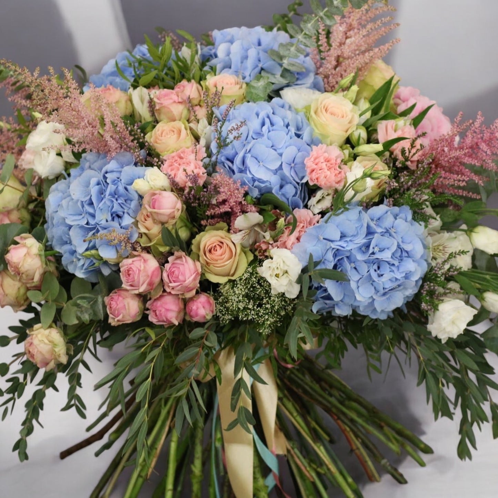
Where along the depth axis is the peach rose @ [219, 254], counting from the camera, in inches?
Roughly 35.8 inches.

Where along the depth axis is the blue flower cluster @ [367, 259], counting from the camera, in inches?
Roughly 35.8 inches.

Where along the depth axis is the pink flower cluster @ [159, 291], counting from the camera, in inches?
Roughly 36.5 inches.

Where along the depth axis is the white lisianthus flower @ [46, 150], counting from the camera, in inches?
Roughly 38.8 inches.

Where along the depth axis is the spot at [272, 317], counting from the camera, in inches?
Roughly 37.3 inches.

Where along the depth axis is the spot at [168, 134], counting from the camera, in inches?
Roughly 37.4 inches.

